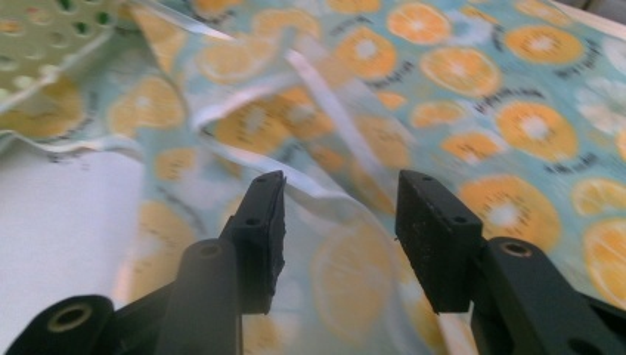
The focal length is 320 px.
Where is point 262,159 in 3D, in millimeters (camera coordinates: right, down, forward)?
(-27, -10, 172)

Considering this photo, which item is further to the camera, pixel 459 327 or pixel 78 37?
pixel 78 37

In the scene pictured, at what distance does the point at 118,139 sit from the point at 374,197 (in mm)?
156

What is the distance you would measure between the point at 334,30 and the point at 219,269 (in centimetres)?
22.2

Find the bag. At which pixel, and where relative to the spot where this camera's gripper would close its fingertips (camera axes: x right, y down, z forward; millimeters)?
(473, 95), offset (93, -60, 89)

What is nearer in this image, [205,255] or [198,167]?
[205,255]

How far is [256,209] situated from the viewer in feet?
0.27

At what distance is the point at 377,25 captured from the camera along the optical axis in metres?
0.24

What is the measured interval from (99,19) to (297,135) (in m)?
0.14

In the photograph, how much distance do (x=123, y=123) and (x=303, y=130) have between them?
0.11 m

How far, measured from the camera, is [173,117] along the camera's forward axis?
0.19 metres

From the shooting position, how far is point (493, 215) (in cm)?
15.9

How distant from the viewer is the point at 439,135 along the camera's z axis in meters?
0.19

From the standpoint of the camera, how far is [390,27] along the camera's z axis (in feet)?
0.79

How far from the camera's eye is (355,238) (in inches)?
5.82

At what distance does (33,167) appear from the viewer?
18.5 centimetres

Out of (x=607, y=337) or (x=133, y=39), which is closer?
(x=607, y=337)

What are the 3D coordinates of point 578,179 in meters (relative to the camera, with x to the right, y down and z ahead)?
(0.139, 0.001, 0.166)
